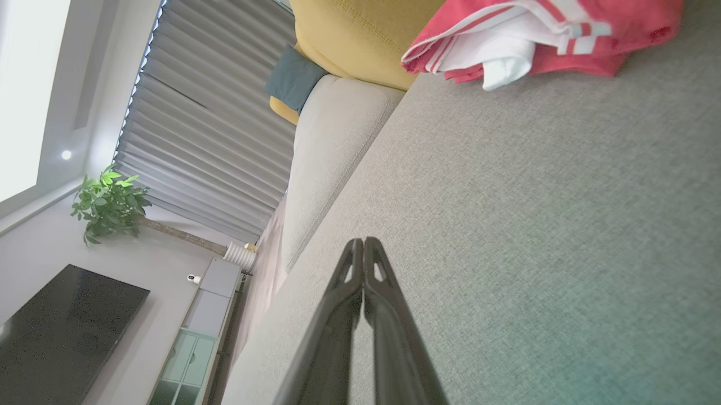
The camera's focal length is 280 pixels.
what's the real distance the spot at (x=368, y=205) to the garment near (x=540, y=39)
(in mm) Just the number.

201

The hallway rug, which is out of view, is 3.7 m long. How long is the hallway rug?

The hallway rug is 3.7 m long.

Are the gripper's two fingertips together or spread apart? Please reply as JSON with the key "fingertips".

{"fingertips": "together"}

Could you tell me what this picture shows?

A gripper's dark fingers reach over a light grey sofa in a living room, with a red and white piece of fabric, cushions, a leafy plant, window blinds and a dark screen on the wall also in view.

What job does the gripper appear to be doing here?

Possibly picking up or folding laundry

Along the viewing direction, how far away is the garment near (x=540, y=39)? (in mm) Just the number.

151

Work out which of the spot at (x=387, y=387) and the spot at (x=204, y=332) is closer to the camera.

spot at (x=387, y=387)

